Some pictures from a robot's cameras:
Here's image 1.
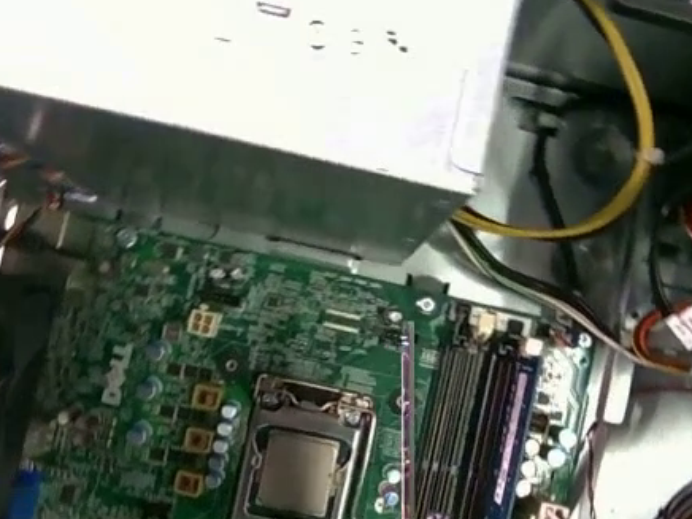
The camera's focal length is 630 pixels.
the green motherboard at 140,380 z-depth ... 26.8 cm
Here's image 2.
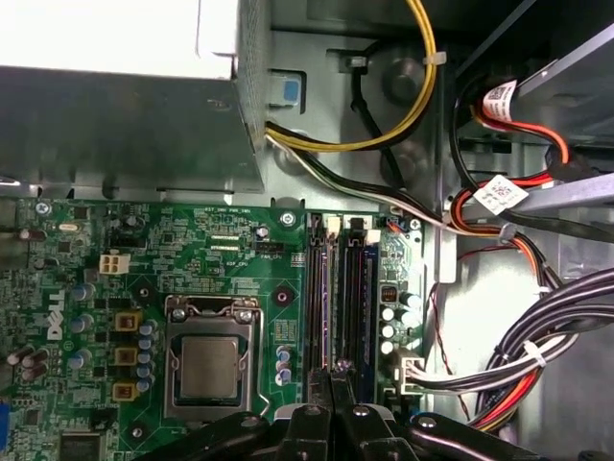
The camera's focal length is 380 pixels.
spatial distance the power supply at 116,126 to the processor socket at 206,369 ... 14.1 cm
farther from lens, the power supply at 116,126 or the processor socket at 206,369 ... The processor socket
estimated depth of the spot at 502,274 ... 23.9 cm
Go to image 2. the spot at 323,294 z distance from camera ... 20.9 cm
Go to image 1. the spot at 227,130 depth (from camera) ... 13.6 cm
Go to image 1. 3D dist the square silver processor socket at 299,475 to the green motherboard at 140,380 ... 7.9 cm
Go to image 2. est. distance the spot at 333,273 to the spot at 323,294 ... 1.3 cm
